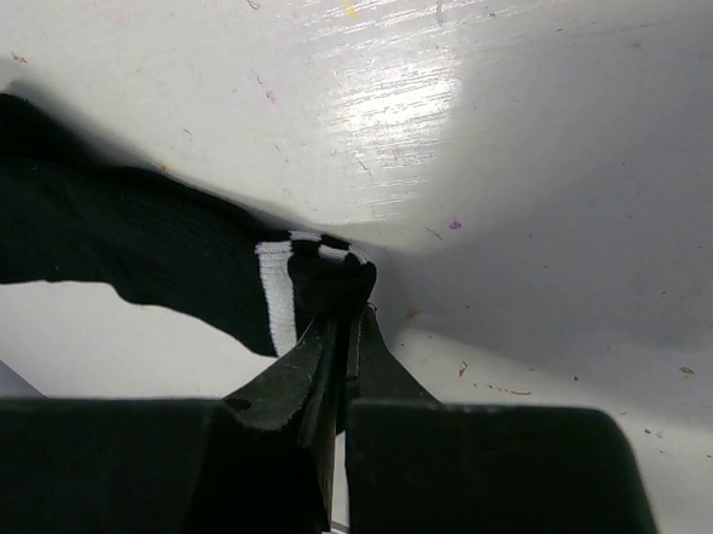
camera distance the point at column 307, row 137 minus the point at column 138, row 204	-0.036 meters.
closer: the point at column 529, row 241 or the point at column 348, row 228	The point at column 529, row 241.
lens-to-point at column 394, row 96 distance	0.100 meters.
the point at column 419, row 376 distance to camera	0.172 meters.
